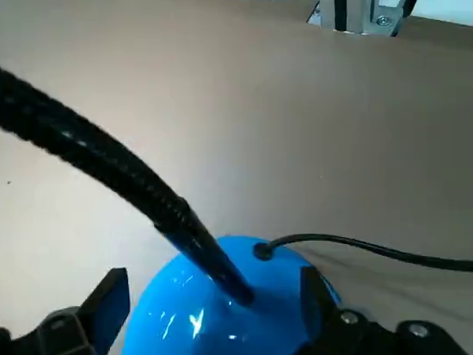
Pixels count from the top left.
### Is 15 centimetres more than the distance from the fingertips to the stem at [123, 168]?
Yep.

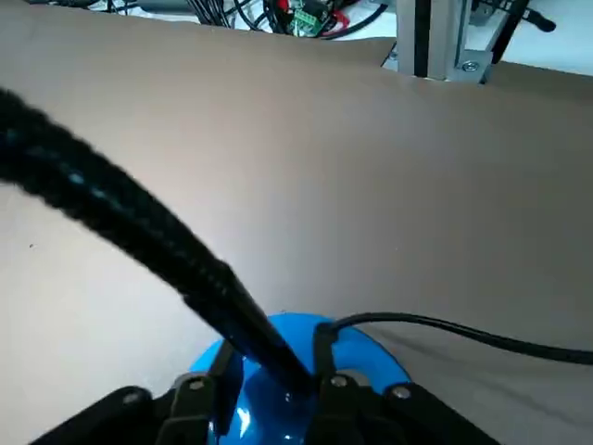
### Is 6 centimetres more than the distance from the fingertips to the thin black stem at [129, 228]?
Nope.

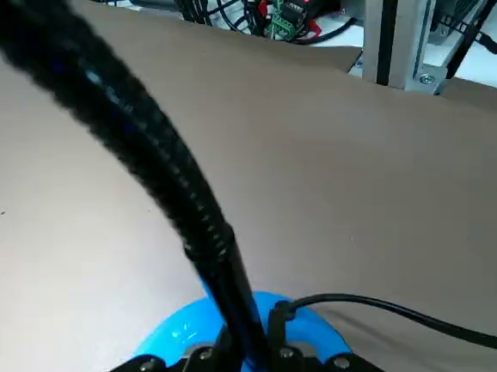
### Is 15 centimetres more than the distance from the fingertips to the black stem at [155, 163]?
Yep.

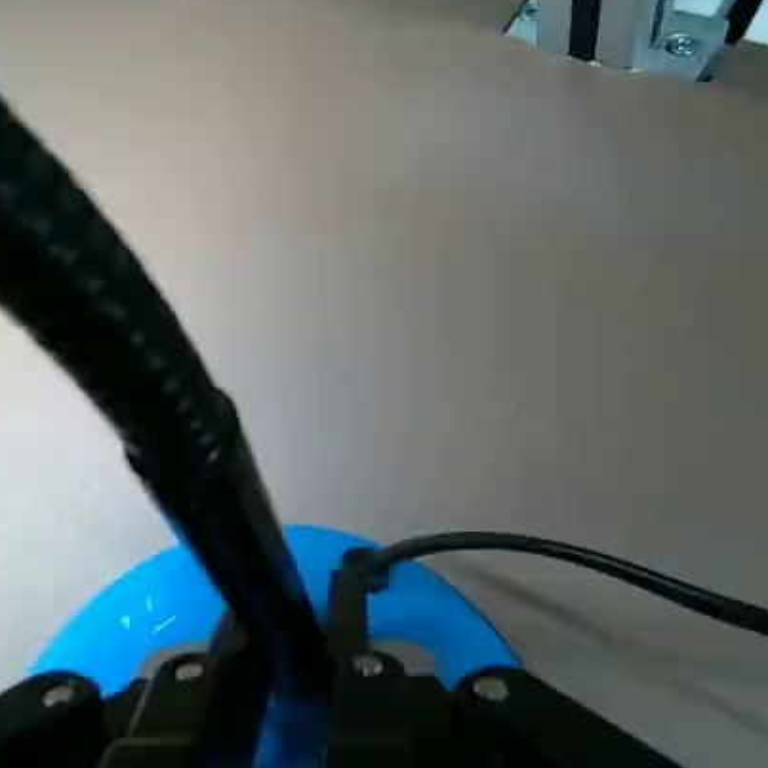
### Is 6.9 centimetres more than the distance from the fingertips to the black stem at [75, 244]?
Nope.

